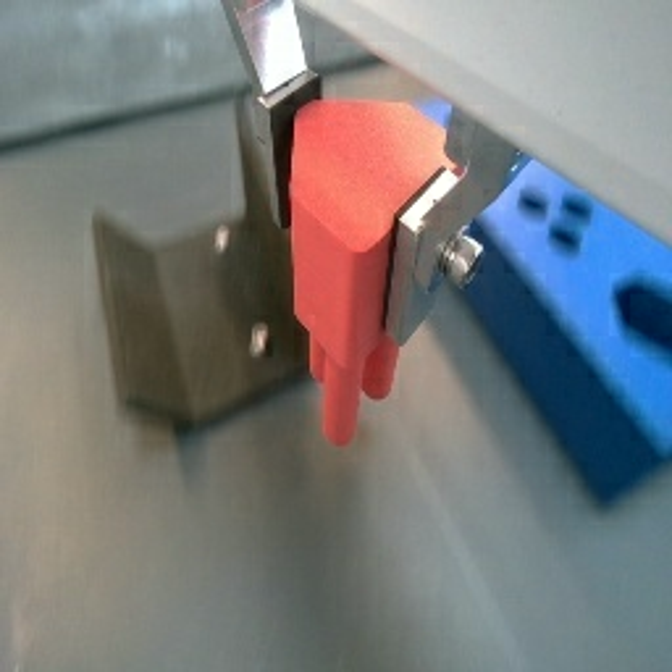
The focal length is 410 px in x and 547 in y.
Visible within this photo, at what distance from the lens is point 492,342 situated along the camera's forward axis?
0.26 meters

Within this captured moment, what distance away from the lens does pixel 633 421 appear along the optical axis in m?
0.18

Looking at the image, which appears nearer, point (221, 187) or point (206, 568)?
point (206, 568)

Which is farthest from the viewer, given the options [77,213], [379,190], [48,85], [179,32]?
[179,32]

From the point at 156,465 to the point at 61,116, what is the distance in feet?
0.95

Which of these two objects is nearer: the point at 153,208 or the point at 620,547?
the point at 620,547

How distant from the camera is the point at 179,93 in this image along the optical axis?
392 millimetres

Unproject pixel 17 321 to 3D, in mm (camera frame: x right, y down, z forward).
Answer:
(-199, -7, 259)

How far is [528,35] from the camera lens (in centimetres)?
6.2

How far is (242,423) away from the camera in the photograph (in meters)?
0.23

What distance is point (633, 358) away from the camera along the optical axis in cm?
19.4

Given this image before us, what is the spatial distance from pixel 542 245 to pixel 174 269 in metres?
0.23

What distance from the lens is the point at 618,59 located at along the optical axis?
0.183 feet

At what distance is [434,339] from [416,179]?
0.15 m

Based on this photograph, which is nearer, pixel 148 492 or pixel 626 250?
pixel 148 492

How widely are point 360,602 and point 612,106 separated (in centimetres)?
17.3

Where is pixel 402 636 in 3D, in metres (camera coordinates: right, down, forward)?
(0.033, 0.099, 0.178)

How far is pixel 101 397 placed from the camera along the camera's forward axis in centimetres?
23.4

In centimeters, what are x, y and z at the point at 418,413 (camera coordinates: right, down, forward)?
(5.2, 3.3, 23.4)

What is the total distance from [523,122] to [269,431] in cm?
18.3

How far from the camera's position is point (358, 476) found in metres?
0.21

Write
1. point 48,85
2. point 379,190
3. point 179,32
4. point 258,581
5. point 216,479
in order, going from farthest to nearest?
point 179,32, point 48,85, point 216,479, point 258,581, point 379,190

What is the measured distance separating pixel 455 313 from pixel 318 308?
0.16 metres
